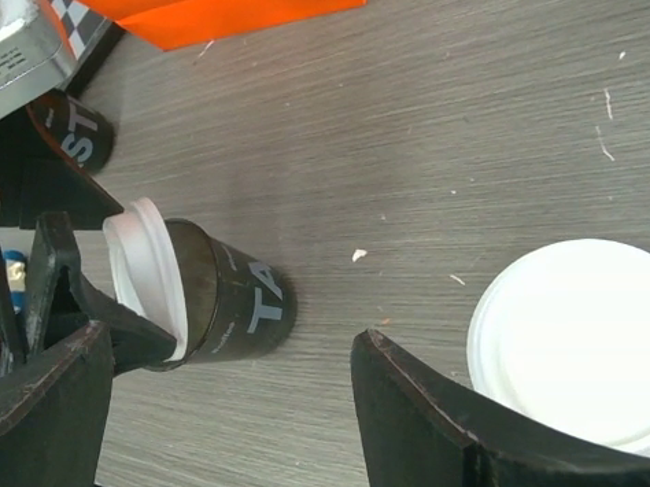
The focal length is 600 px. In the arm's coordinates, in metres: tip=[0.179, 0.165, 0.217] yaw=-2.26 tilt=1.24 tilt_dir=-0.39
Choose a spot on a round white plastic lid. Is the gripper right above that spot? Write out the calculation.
Round white plastic lid: at (598, 355)
Where the gripper would land: (500, 383)
Error right in the image ~ 0.054 m
Error up in the image ~ 0.005 m
Image right, in the arm's axes = (cos(yaw), sin(yaw)) = (cos(-2.26), sin(-2.26)) = (-0.636, -0.772)
Image up, in the arm's axes = (-sin(yaw), cos(yaw)) = (0.772, -0.636)
Move = error right * image right + error up * image up = 0.054 * (-0.636, -0.772) + 0.005 * (0.772, -0.636) = (-0.030, -0.045) m
New position = tip + move = (0.179, 0.165) + (-0.030, -0.045) = (0.149, 0.120) m
Distance to move = sqrt((-0.030)**2 + (-0.045)**2) = 0.054 m
Lined up (within 0.02 m)? 0.054 >= 0.02, so no
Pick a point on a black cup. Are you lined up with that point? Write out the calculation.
Black cup: at (239, 294)
Where the gripper would land: (500, 383)
Error right in the image ~ -0.115 m
Error up in the image ~ 0.052 m
Image right, in the arm's axes = (cos(yaw), sin(yaw)) = (cos(-2.26), sin(-2.26)) = (-0.636, -0.772)
Image up, in the arm's axes = (-sin(yaw), cos(yaw)) = (0.772, -0.636)
Move = error right * image right + error up * image up = -0.115 * (-0.636, -0.772) + 0.052 * (0.772, -0.636) = (0.113, 0.056) m
New position = tip + move = (0.179, 0.165) + (0.113, 0.056) = (0.292, 0.221) m
Distance to move = sqrt(0.113**2 + 0.056**2) = 0.126 m
Lined up (within 0.02 m)? 0.126 >= 0.02, so no
